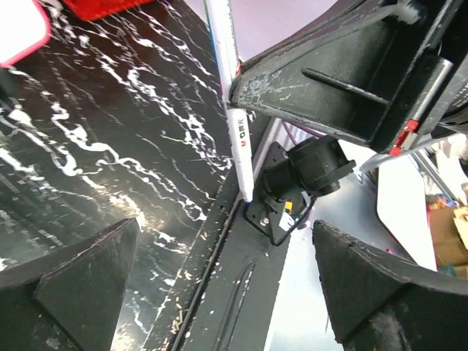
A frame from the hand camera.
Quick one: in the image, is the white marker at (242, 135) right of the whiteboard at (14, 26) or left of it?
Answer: right
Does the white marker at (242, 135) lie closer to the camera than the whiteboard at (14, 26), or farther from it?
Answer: closer
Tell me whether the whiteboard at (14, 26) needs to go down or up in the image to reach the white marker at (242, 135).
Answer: down
